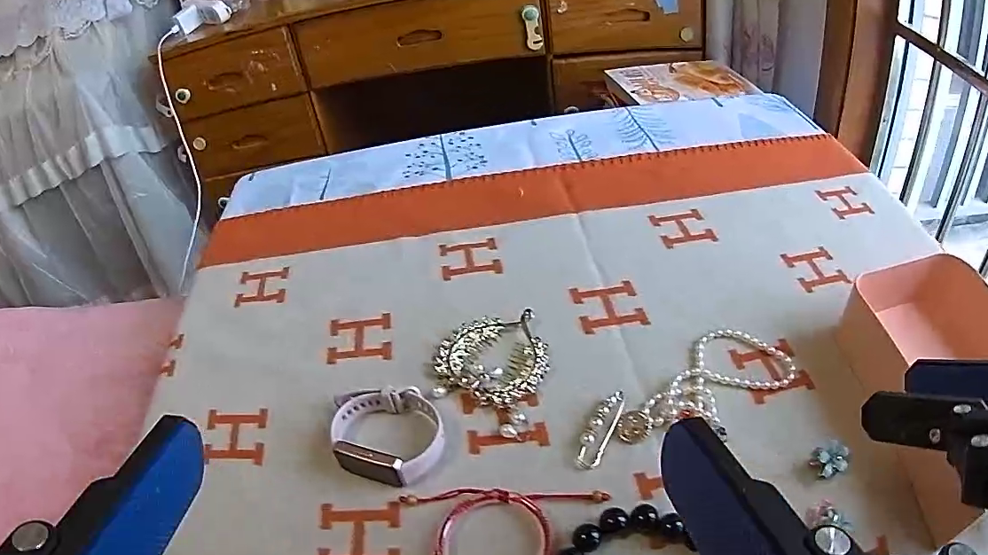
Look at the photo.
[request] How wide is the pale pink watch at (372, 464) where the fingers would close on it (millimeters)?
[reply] 67 millimeters wide.
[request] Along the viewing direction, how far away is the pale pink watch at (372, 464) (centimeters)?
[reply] That's 28.2 centimeters.
